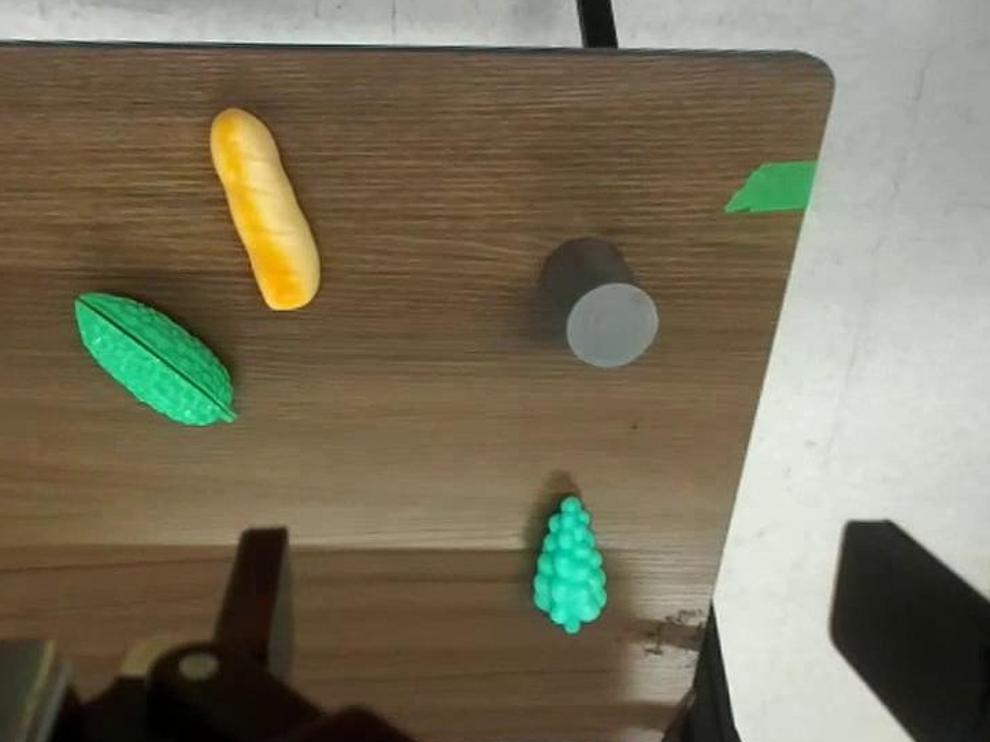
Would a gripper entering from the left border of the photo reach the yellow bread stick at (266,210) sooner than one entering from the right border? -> Yes
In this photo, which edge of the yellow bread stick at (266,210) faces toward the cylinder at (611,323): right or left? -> Right
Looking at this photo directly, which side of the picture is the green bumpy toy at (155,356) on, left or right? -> Left
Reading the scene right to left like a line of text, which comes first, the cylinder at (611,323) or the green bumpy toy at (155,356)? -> The cylinder
